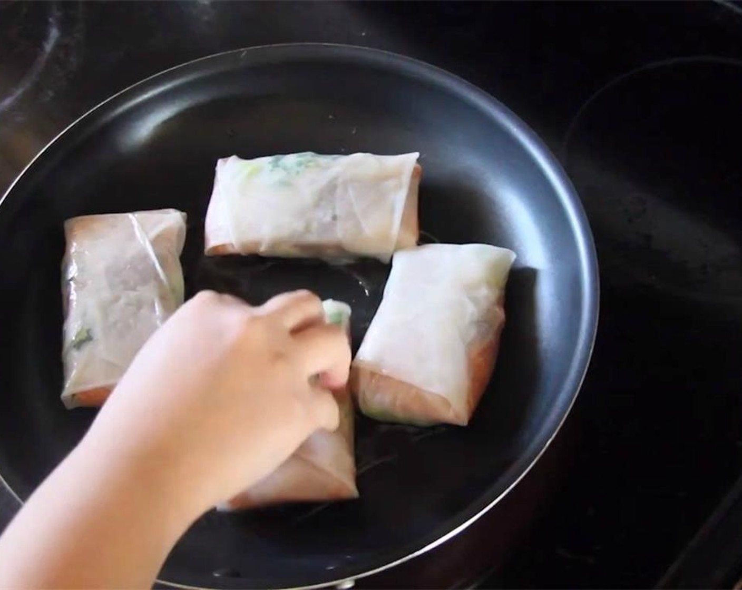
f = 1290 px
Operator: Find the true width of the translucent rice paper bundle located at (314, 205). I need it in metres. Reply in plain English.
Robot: The real width of the translucent rice paper bundle located at (314, 205) is roughly 0.047 m.
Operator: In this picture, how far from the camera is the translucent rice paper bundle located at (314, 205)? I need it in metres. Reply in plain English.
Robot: Relative to the camera, the translucent rice paper bundle located at (314, 205) sits at a depth of 0.593 m.
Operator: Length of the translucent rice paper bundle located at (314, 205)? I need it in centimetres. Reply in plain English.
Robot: The span of the translucent rice paper bundle located at (314, 205) along its longest direction is 9.6 cm.
